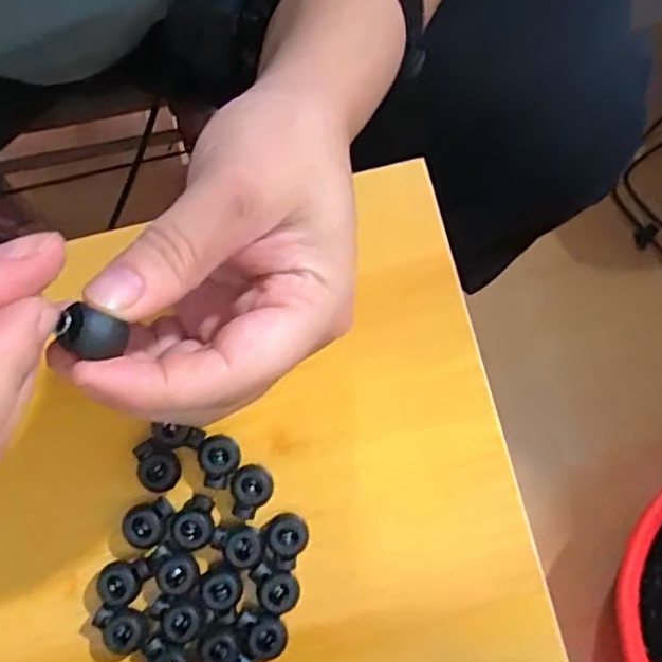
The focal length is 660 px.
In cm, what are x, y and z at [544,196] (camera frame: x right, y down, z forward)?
(13.4, -8.5, 42.4)

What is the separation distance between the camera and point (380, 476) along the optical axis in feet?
0.919

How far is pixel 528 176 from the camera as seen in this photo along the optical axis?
43.0 centimetres

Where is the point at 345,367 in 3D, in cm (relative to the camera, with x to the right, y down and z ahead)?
(0.6, 1.7, 29.6)

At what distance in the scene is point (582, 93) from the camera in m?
0.384

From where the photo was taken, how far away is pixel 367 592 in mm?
267

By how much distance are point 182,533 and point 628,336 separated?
2.580ft

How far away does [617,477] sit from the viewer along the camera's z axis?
0.879 metres

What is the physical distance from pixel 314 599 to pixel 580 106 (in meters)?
0.308

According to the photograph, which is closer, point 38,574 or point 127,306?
point 127,306

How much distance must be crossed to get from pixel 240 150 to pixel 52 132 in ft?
1.298

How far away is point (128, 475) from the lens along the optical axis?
27.3 cm

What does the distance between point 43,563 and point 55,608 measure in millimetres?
19

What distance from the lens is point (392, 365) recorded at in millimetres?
297

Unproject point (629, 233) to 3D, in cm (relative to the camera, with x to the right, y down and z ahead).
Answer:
(38.6, -12.6, 87.1)

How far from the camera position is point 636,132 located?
361 mm

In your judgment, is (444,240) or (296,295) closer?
(296,295)

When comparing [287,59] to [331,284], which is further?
[287,59]

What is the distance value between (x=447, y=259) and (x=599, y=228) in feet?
2.016

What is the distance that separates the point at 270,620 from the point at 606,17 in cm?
34.7

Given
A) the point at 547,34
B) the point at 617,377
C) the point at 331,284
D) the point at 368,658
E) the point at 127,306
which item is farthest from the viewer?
the point at 617,377

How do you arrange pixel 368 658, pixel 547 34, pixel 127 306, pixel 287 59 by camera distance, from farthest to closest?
pixel 547 34 > pixel 368 658 > pixel 287 59 > pixel 127 306

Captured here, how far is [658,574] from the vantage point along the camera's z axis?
2.597ft
